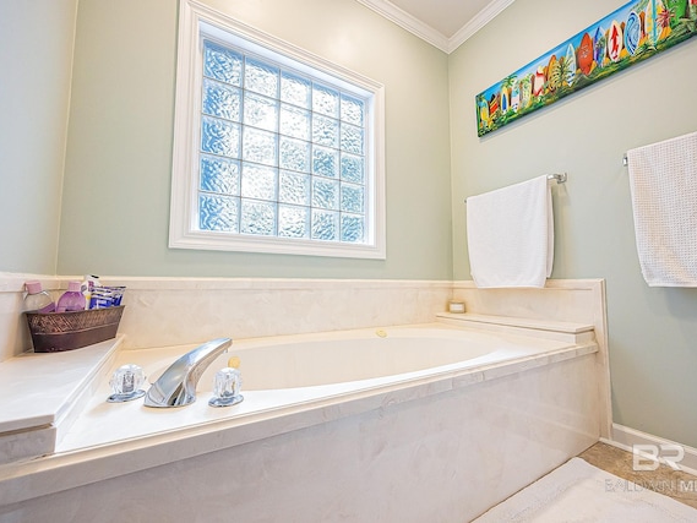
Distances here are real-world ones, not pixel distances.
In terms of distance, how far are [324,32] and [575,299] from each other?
2.15 metres

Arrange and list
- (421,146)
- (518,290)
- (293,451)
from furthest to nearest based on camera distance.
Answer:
(421,146) > (518,290) > (293,451)

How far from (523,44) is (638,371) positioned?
1964 millimetres

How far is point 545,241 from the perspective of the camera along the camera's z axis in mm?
1695

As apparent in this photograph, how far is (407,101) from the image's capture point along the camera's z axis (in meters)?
2.27

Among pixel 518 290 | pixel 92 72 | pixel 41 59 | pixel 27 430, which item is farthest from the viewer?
pixel 518 290

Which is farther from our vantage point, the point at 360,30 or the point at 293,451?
the point at 360,30

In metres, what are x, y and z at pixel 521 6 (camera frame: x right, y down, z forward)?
(1.11, -1.63, 1.96)

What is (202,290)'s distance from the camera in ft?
4.98

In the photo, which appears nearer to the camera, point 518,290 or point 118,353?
point 118,353

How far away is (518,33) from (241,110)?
1.80m

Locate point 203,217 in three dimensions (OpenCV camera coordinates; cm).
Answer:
(-74, -23, 166)

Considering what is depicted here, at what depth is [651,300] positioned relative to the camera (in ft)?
4.46

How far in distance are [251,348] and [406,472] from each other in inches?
33.7

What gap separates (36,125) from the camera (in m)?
1.06

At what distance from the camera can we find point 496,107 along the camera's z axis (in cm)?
207

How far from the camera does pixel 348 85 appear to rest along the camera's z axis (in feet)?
6.76

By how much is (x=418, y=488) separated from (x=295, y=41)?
2229 mm

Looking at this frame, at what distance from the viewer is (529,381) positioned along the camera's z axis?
1190mm

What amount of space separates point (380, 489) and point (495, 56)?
2555mm

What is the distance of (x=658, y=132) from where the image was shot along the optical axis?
4.43 feet

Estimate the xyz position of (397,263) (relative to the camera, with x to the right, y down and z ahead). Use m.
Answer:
(0.34, 0.02, 2.13)

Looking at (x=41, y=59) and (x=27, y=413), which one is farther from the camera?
(x=41, y=59)
